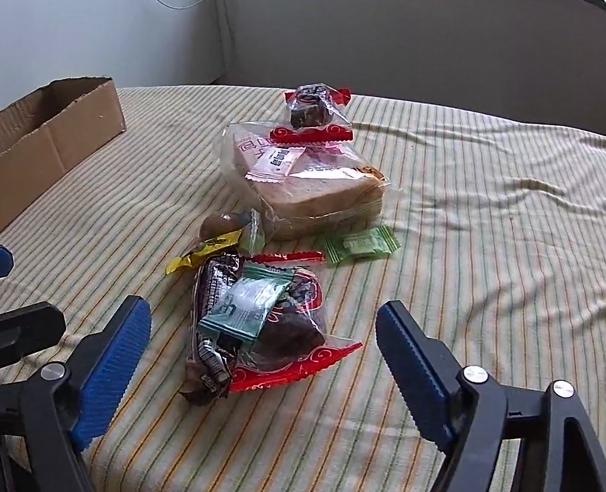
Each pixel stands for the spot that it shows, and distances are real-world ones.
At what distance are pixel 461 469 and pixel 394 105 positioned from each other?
0.367 meters

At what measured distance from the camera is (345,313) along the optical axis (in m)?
0.177

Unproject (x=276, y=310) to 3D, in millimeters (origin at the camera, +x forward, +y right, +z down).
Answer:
(144, -11, 27)

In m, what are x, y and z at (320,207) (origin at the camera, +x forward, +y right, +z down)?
(0.199, 0.010, -0.022)

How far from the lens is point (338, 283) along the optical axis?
0.626 ft

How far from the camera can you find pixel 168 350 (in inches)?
6.30

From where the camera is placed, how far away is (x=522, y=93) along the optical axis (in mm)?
613

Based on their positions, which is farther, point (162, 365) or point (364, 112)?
point (364, 112)

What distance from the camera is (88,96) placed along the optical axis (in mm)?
267

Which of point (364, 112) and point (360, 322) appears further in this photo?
point (364, 112)

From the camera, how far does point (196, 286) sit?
0.518 feet

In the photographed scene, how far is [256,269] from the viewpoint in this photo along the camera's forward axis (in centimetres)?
16.0

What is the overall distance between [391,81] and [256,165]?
2.159 ft

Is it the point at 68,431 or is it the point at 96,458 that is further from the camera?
the point at 96,458

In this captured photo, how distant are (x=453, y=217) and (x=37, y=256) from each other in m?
0.305

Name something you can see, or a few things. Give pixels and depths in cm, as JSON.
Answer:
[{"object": "red-wrapped cake", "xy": [315, 103], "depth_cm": 22.5}, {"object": "green packet", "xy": [362, 244], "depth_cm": 20.6}, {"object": "bagged bread loaf", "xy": [302, 181], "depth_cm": 19.0}]

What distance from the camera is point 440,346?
0.090 m
